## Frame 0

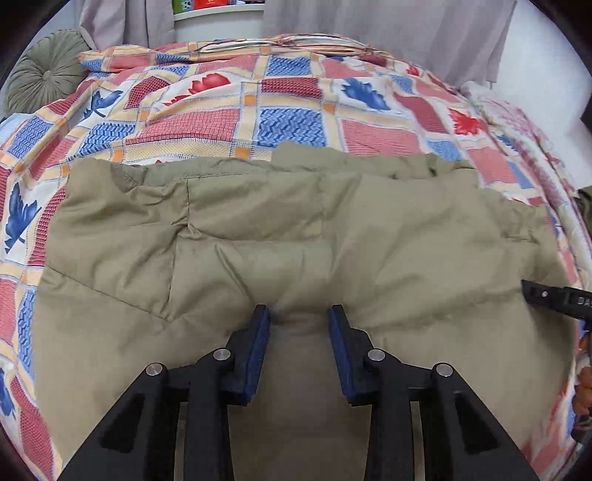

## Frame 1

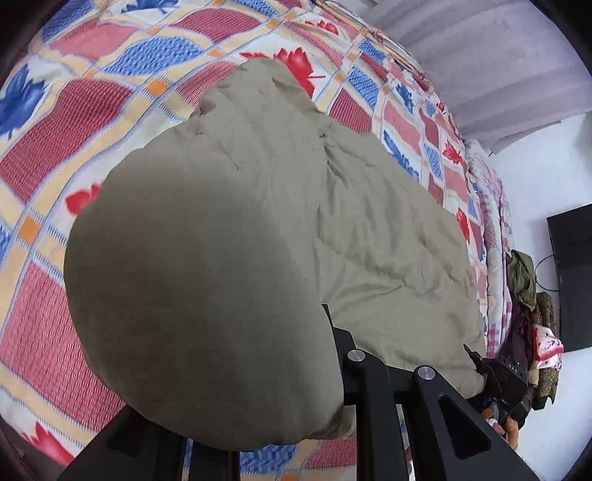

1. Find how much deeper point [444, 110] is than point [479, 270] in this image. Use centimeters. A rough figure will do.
roughly 11 cm
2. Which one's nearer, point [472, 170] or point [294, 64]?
point [294, 64]
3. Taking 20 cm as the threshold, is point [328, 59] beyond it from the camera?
yes
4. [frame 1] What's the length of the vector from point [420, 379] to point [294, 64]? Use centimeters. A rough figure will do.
roughly 42 cm
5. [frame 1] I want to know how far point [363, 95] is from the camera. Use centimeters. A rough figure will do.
roughly 39 cm
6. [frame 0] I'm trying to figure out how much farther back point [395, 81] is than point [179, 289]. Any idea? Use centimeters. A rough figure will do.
roughly 28 cm
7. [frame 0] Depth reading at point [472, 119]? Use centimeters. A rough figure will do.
roughly 38 cm
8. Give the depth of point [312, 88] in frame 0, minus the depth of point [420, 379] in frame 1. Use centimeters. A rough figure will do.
23 cm
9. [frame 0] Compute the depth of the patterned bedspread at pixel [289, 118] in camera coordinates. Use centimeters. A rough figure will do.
roughly 28 cm
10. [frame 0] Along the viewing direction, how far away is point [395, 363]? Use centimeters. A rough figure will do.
roughly 7 cm
